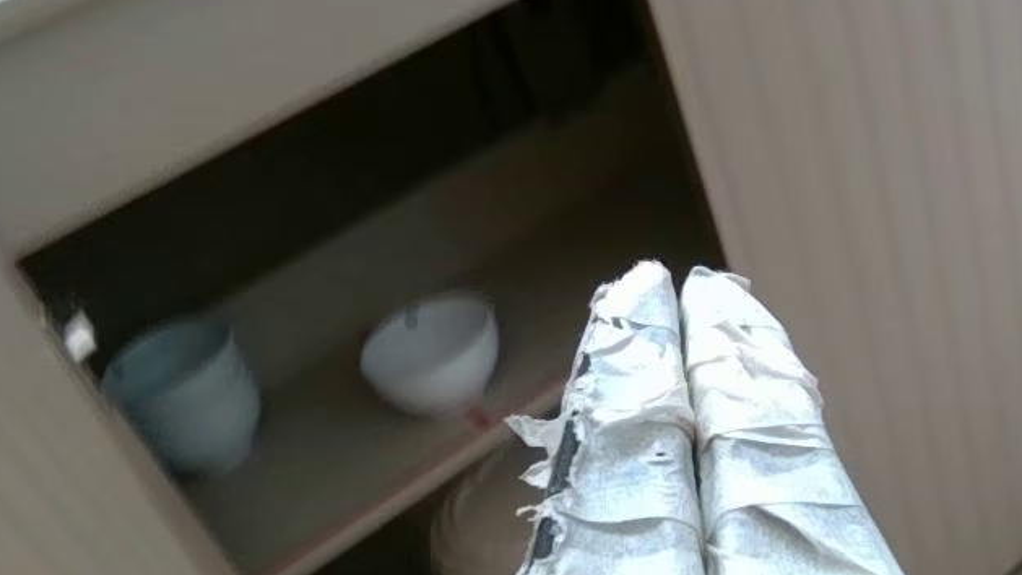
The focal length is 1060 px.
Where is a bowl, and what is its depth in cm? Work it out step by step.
Pixel: (446, 319)
Edge pixels: (366, 377), (497, 338)
Apparent span = sqrt((497 - 366)^2 + (377 - 338)^2) = 137 px
Actual span: about 11.8 cm
Distance = focal length * actual span / apparent span = 1060 * 11.8 / 137 = 91.3 cm
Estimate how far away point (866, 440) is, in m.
0.917
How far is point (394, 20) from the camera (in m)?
0.577
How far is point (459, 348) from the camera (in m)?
0.907
